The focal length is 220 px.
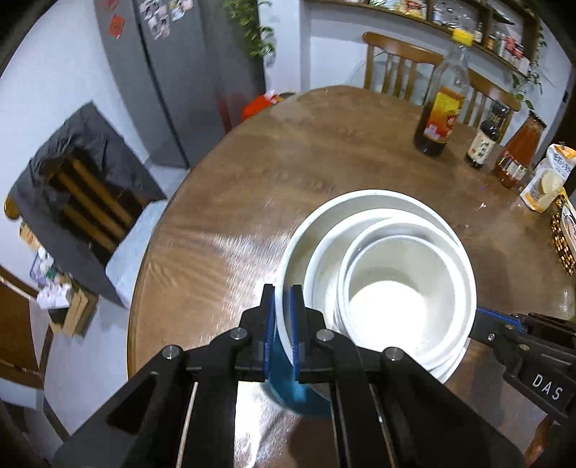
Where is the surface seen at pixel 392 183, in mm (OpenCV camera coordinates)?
(149, -75, 287)

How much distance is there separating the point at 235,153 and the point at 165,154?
1.421m

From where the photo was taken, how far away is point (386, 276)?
0.145m

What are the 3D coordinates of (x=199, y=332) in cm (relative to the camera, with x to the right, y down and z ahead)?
(-8.8, 9.6, 19.2)

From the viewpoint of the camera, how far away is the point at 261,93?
121.4 cm

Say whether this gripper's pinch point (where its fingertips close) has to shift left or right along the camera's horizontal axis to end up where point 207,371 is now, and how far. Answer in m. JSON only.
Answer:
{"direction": "left", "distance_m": 0.026}

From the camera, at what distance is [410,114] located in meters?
0.411

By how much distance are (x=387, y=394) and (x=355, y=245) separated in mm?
78

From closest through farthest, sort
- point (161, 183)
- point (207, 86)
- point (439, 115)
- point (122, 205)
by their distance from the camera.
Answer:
point (439, 115) → point (122, 205) → point (207, 86) → point (161, 183)

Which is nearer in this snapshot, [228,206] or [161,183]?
[228,206]

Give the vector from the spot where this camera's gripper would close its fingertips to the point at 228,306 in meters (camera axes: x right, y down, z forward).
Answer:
(-0.060, 0.036, 0.075)

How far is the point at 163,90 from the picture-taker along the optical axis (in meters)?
0.881

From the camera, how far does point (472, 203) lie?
26.8 centimetres

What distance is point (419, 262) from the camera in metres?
0.131

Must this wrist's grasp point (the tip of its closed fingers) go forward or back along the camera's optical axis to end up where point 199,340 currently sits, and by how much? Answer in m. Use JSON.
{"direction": "forward", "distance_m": 0.056}

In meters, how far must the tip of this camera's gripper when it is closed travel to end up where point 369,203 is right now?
0.078

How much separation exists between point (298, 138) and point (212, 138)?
984 millimetres

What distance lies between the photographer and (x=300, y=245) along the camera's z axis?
0.125 metres

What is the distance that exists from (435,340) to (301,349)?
0.092m

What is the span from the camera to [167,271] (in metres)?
0.227

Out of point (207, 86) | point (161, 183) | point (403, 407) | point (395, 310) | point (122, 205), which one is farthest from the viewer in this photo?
point (161, 183)

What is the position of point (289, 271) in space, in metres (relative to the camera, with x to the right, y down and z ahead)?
(0.000, 0.020, 0.120)

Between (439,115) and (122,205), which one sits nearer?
(439,115)

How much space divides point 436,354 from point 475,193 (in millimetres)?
338

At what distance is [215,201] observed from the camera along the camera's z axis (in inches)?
10.94

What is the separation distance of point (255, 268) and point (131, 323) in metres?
0.166

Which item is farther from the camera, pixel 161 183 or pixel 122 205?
pixel 161 183
